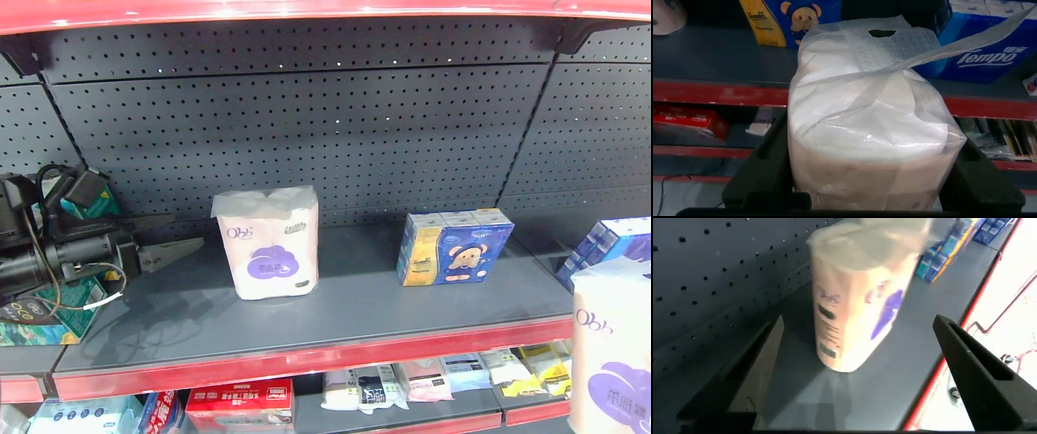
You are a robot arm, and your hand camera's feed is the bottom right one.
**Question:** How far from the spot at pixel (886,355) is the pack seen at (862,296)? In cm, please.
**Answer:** 18.7 centimetres

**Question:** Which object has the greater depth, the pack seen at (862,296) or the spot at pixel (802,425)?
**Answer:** The spot at pixel (802,425)

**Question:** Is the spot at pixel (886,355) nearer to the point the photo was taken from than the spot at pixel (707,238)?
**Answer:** No

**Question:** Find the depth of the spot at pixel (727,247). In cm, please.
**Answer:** 25.2 centimetres

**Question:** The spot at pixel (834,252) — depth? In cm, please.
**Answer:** 16.1 centimetres

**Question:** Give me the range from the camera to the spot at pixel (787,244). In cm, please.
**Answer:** 32.7 centimetres

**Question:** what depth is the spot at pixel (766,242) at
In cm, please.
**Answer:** 29.2 centimetres

